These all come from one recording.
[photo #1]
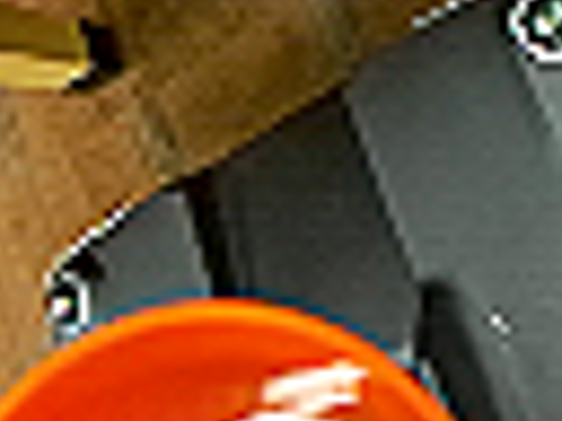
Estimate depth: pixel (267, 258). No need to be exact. 702 mm
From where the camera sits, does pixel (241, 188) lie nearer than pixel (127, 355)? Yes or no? No
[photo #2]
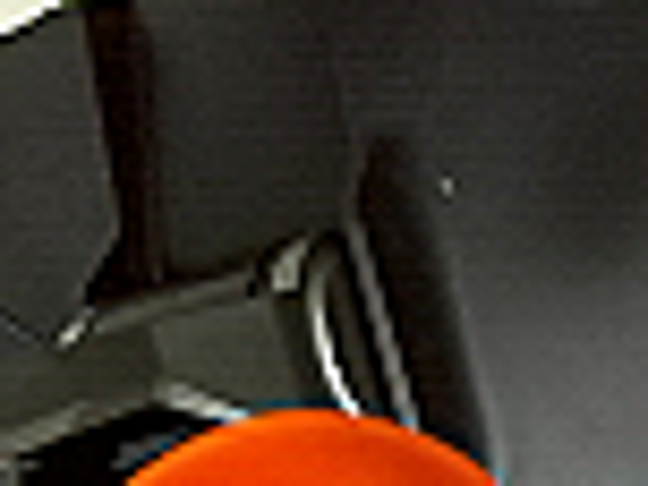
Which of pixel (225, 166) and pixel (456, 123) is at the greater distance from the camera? Pixel (225, 166)
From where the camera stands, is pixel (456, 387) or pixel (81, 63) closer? Pixel (456, 387)
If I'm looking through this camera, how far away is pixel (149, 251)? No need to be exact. 577 mm
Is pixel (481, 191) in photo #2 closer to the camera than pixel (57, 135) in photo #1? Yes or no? Yes
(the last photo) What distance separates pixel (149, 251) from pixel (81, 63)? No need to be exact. 150 mm
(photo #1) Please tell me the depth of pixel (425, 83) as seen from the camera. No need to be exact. 578 mm
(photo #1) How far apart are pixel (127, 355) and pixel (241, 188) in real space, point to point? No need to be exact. 588 mm
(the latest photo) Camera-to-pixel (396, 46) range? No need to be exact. 460 mm
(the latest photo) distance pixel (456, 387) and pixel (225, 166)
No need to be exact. 243 mm
